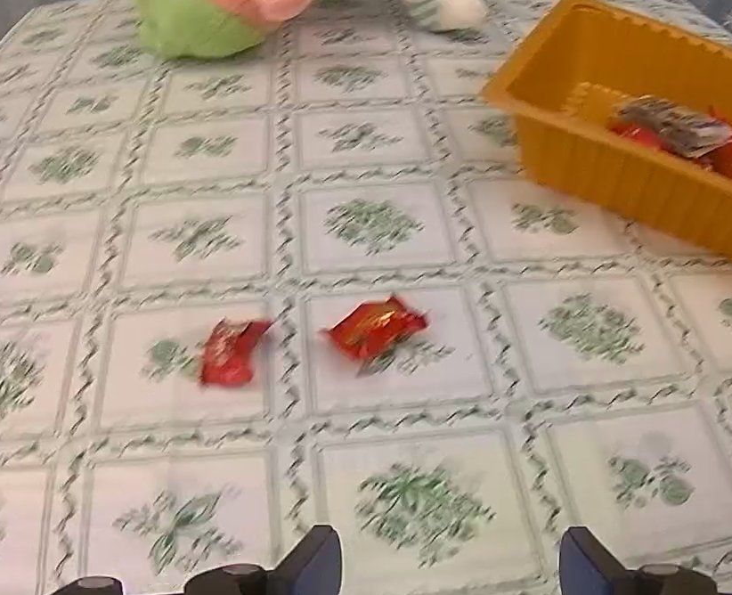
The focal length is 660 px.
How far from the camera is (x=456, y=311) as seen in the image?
1.074 ft

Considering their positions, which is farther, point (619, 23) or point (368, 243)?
point (619, 23)

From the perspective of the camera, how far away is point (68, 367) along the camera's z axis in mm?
302

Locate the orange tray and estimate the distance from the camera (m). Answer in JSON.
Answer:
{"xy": [692, 207], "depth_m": 0.342}

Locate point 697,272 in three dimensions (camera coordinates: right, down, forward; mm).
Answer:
(190, -19, 351)

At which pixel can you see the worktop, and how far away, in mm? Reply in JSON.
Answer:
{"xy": [24, 190], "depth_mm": 397}

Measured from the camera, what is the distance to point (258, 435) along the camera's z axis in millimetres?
278

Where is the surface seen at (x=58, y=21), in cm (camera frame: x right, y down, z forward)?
(-33.2, -29.9, 61.3)

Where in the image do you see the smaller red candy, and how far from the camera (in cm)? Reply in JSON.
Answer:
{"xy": [233, 352], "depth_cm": 29.1}

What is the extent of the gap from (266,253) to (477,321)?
119 millimetres

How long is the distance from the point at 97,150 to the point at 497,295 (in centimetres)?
28.4

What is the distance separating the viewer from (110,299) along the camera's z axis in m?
0.33

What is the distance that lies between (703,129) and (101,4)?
23.81 inches

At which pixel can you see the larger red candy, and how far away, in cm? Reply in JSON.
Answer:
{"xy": [378, 330], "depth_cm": 29.6}

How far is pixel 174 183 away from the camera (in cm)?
39.5

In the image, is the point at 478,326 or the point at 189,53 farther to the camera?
the point at 189,53

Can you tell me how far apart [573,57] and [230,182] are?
27.5 centimetres

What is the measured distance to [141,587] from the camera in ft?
0.75

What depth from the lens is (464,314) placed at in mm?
326

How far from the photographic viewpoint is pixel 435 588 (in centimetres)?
23.0

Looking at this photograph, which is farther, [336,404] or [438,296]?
[438,296]
